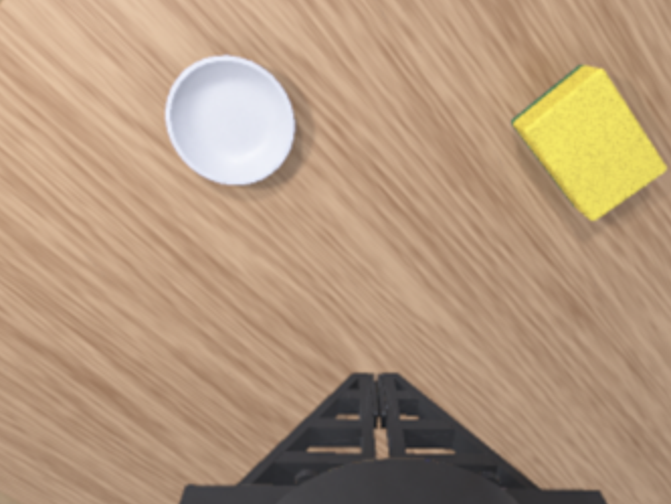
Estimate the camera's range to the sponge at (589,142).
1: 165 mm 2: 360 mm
2
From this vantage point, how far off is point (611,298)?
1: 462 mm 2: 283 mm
1
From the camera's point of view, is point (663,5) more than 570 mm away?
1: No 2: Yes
1
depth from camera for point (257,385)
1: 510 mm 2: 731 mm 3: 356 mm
1
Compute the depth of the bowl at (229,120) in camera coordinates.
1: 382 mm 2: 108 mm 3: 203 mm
1
